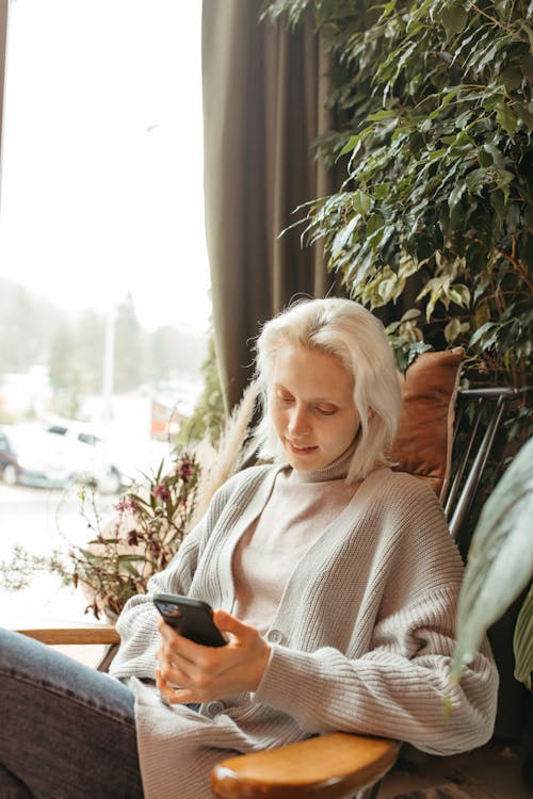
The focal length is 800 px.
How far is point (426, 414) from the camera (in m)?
1.73
